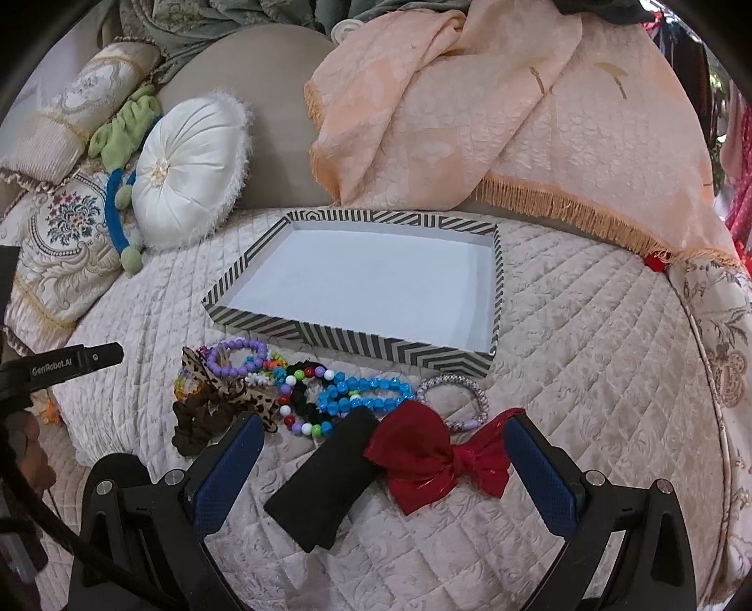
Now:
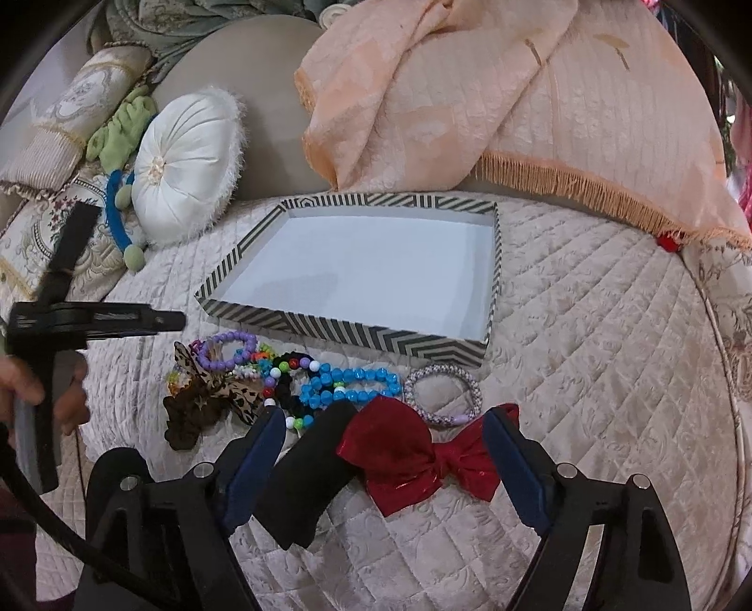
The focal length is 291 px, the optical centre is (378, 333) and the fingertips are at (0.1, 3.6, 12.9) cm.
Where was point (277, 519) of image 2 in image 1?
[300, 521]
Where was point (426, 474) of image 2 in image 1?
[443, 474]
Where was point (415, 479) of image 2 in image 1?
[433, 479]
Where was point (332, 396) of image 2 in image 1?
[350, 403]
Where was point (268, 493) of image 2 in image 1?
[285, 497]
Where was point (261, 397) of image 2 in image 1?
[276, 404]
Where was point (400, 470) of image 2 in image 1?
[421, 471]
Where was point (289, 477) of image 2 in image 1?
[314, 480]
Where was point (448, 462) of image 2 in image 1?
[464, 462]
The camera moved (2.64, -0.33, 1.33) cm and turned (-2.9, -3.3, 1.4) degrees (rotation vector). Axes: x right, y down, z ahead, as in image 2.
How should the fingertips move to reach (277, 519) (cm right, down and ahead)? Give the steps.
Match in image 1: (300, 521)
Lens distortion: too large to triangulate
Estimated depth ≈ 14.3 cm
Right of the camera ≈ -6.1 cm
Down from the camera ≈ 11.3 cm
From the fingertips = (right, down, depth) - fingertips = (-6.1, 11.3, 14.3) - (0.1, 3.6, 12.9) = (-6.2, 7.7, 1.4) cm
Between the fingers? no
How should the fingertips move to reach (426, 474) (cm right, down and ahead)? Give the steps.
Match in image 1: (443, 474)
Lens distortion: too large to triangulate
Estimated depth ≈ 16.0 cm
Right of the camera ≈ 2.9 cm
Down from the camera ≈ 8.6 cm
From the fingertips = (right, down, depth) - fingertips = (2.9, 8.6, 16.0) - (0.1, 3.6, 12.9) = (2.8, 5.0, 3.1) cm
Between the fingers? no
